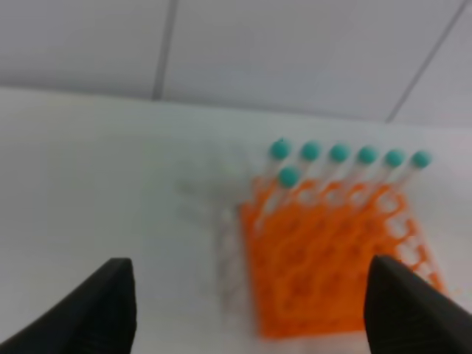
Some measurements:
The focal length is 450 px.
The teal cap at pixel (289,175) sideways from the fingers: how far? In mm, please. 49 millimeters right.
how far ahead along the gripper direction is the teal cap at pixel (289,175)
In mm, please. 314 millimeters.
